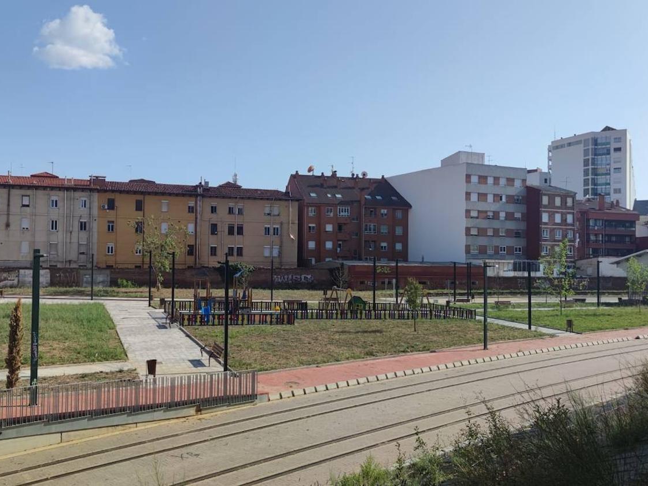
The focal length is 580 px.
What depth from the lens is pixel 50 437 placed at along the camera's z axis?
38.6ft

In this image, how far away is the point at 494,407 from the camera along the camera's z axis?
47.4 ft

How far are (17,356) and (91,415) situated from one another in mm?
3555

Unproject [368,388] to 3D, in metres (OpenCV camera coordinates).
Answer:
(1.30, 4.28, 16.92)

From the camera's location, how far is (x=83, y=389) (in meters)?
12.7

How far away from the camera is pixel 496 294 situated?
62846 millimetres

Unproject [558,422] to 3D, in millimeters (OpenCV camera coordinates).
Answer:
(3158, 2416, 7726)

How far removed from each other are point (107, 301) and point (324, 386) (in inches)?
1269

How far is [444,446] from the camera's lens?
11161 mm

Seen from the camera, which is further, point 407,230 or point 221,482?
point 407,230

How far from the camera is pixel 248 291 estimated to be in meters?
39.1

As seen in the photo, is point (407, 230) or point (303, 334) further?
point (407, 230)

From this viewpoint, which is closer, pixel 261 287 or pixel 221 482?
pixel 221 482

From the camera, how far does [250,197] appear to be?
2609 inches

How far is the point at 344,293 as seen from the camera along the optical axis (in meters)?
56.8

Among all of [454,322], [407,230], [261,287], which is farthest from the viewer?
[407,230]

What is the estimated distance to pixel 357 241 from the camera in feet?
239

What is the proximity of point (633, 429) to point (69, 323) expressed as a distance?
25926mm

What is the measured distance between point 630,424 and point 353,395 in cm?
791

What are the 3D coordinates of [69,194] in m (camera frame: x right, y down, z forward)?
(-26.82, -5.08, 61.07)

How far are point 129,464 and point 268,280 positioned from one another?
51.4 m

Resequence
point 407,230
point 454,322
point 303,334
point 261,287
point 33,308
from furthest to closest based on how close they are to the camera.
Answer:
point 407,230 > point 261,287 > point 454,322 > point 303,334 > point 33,308

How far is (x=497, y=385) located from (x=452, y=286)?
49324 millimetres
